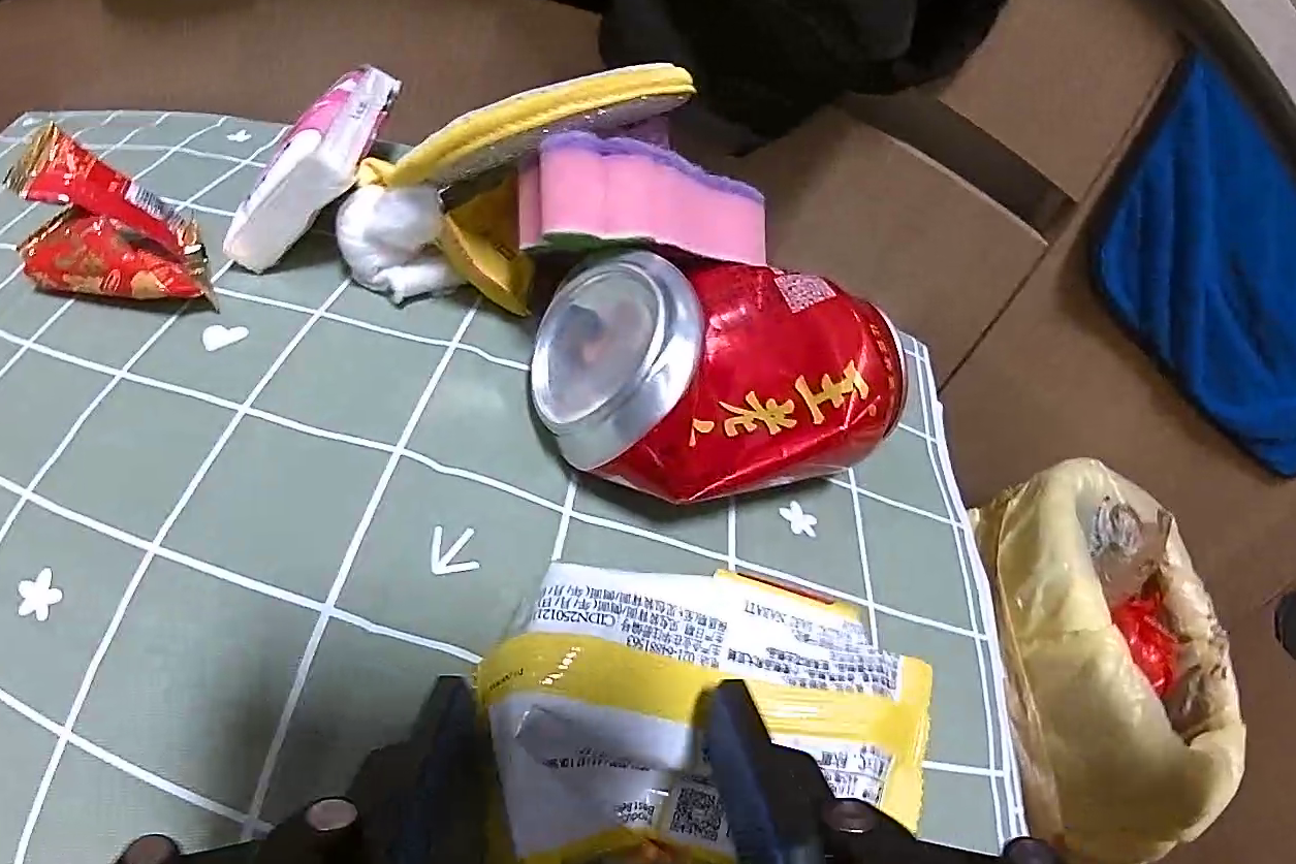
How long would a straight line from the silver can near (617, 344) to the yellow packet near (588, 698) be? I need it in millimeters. It's about 90 millimeters.
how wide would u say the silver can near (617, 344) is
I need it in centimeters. Around 5.5 centimeters, I'd say.
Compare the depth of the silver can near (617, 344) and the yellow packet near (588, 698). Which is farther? That's the silver can.
